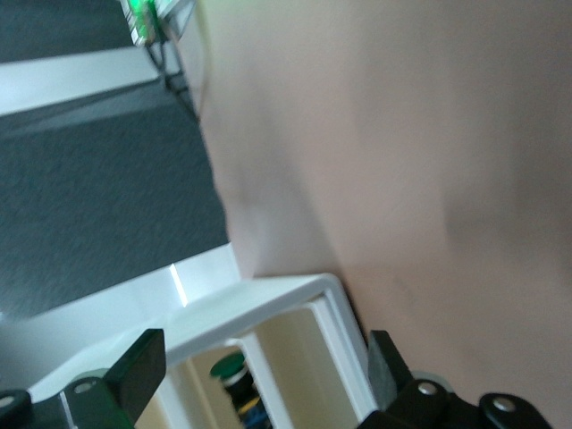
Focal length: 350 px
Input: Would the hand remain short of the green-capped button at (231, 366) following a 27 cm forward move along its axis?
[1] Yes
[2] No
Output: [2] No
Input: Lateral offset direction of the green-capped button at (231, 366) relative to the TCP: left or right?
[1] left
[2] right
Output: [1] left
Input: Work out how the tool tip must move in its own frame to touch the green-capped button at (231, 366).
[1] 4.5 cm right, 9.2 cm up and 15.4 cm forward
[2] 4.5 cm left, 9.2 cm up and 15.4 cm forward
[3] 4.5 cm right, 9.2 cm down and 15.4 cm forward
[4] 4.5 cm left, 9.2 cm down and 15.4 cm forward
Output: [4] 4.5 cm left, 9.2 cm down and 15.4 cm forward
